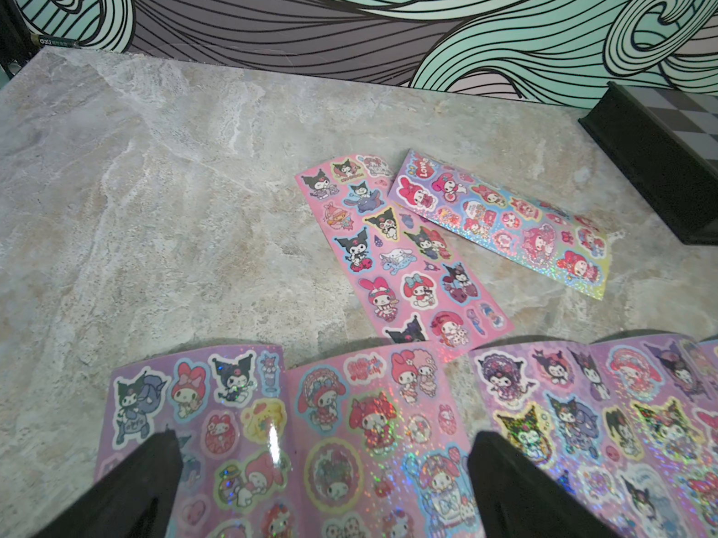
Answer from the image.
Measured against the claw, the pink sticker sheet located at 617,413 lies right.
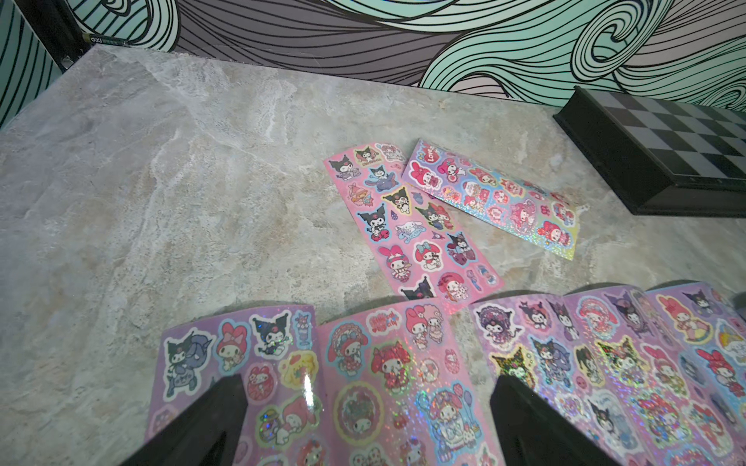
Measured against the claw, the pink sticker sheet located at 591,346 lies right.
